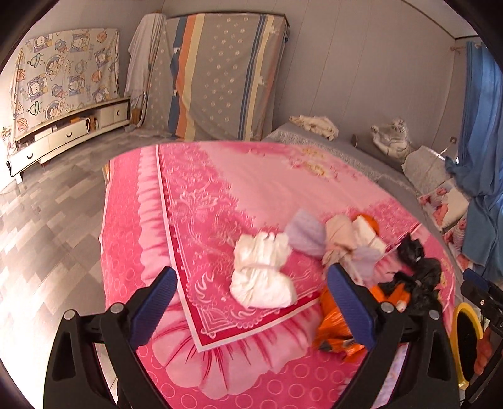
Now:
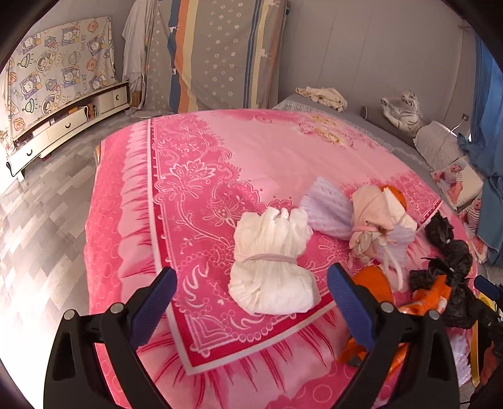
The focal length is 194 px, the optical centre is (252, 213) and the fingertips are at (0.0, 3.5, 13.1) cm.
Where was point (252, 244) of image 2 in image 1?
[248, 257]
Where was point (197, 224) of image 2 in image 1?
[204, 242]
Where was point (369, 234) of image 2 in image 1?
[337, 253]
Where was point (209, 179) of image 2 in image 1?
[213, 207]
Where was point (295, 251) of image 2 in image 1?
[278, 263]
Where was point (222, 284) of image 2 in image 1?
[224, 286]
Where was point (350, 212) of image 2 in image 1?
[324, 236]
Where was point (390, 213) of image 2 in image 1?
[362, 237]
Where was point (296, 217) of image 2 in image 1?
[280, 239]
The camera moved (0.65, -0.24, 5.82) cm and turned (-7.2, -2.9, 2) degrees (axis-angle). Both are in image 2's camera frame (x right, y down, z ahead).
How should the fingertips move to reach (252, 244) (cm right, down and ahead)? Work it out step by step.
Same point in image 1: (248, 257)
Lens distortion: small
With the camera's turn undone = (248, 257) rotated by (7.2, 2.9, -2) degrees = (259, 232)
Parallax in y = 232 - 244 = -12 px
Pixels from centre = 232 - 213 = 19 px
Depth = (focal length * move down - pixels from centre * move ahead) / parallax = (194 * (-0.24) - 19 * 5.82) / (-12) = (-46.56 - 110.58) / (-12) = -157.14 / (-12) = 13.1 cm
Right of the camera = (x - centre x) * depth / focal length = (252 - 252) * 13.1 / 194 = 0.0 cm
Down from the camera = (y - centre y) * depth / focal length = (244 - 213) * 13.1 / 194 = 2.1 cm
From the fingertips = (right, down, depth) - fingertips = (0.0, 2.1, 13.1) - (0.0, 3.5, 13.1) = (0.0, -1.4, 0.0) cm
Between the fingers? maybe
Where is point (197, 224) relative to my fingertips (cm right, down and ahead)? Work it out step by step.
Same point in image 1: (204, 242)
Lens distortion: small
With the camera's turn undone = (204, 242) rotated by (7.2, 2.9, -2) degrees = (215, 219)
Parallax in x = 215 - 197 = 18 px
Pixels from centre = 215 - 252 = -37 px
Depth = (focal length * move right - pixels from centre * move ahead) / parallax = (194 * 0.65 - (-37) * 5.82) / 18 = (126.1 - (-215.34)) / 18 = 341.44 / 18 = 19.0 cm
Right of the camera: about -5.5 cm
Down from the camera: about 1.0 cm
From the fingertips = (right, down, depth) - fingertips = (-5.5, 1.0, 19.0) - (0.0, 3.5, 13.1) = (-5.5, -2.5, 5.9) cm
Between the fingers? no
